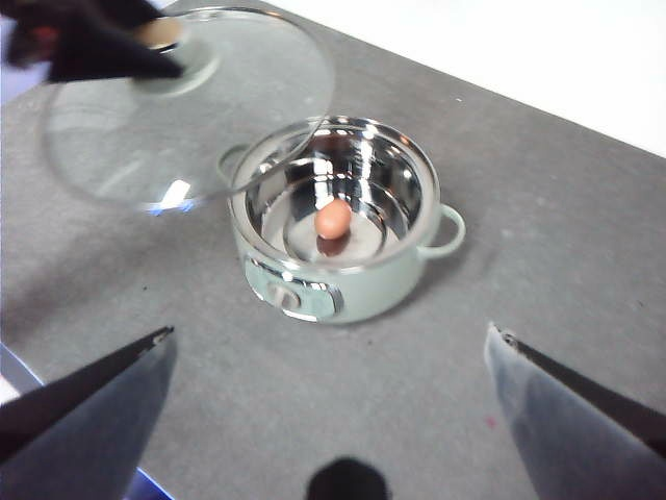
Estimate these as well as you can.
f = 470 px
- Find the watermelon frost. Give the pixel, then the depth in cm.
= No watermelon frost in this image.
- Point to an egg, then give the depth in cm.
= (x=334, y=221), 58 cm
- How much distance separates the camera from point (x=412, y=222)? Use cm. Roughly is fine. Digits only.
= 54
